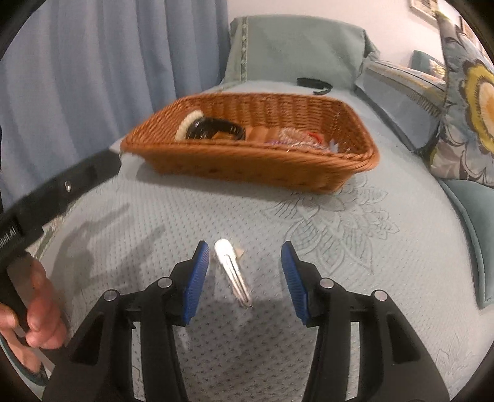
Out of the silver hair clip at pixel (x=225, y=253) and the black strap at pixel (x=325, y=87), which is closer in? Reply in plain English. the silver hair clip
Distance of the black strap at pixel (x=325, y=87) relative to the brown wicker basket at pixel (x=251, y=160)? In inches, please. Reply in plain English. Roughly 35.4in in a straight line.
